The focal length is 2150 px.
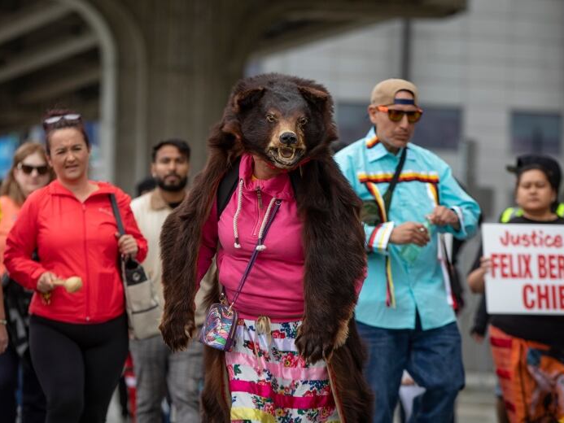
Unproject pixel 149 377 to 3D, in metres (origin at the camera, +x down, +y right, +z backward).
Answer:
(1.20, -0.96, -15.52)

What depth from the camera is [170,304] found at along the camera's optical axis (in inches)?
387

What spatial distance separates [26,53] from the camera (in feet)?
192

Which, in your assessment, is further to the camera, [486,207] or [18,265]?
[486,207]

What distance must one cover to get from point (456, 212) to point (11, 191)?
442cm

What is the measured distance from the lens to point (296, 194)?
990cm

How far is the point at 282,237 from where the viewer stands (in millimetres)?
9827

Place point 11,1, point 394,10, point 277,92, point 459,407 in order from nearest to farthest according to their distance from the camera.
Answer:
point 277,92
point 459,407
point 394,10
point 11,1

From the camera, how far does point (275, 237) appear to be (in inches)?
387

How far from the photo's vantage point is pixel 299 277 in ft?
32.3

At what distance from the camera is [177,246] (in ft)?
32.6

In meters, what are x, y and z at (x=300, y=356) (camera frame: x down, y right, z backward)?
(0.65, 0.08, -9.60)

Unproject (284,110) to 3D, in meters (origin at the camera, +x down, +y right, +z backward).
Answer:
(-0.45, 0.01, -9.54)

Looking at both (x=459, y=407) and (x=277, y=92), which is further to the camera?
(x=459, y=407)

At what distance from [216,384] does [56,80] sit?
5728 cm

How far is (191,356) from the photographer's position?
1534 cm

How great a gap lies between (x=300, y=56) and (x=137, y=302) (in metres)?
67.0

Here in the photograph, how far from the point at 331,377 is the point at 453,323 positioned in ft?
10.4

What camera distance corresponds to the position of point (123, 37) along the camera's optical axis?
33.2m

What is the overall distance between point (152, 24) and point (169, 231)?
23.2 metres

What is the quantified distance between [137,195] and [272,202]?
897 cm

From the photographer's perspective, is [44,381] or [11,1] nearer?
[44,381]

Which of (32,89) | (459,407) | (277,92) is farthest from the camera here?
(32,89)
